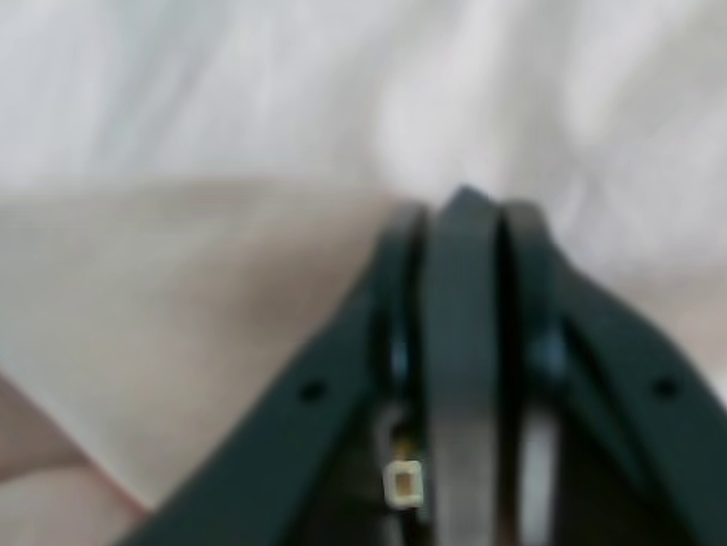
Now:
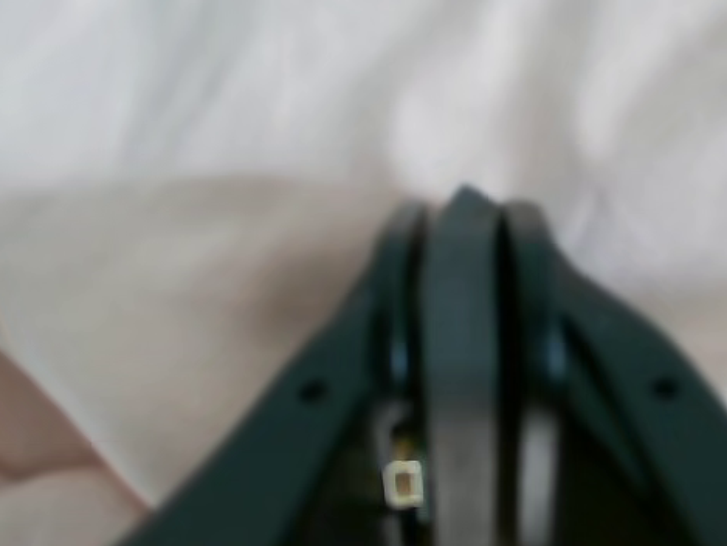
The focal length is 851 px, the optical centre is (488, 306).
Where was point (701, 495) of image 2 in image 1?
on the gripper
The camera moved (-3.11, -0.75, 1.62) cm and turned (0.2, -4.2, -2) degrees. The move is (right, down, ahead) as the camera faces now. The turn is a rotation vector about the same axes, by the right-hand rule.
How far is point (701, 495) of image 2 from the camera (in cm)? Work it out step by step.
In image 1: it moves with the camera, so can't triangulate
Estimated depth ≈ 7.0 cm
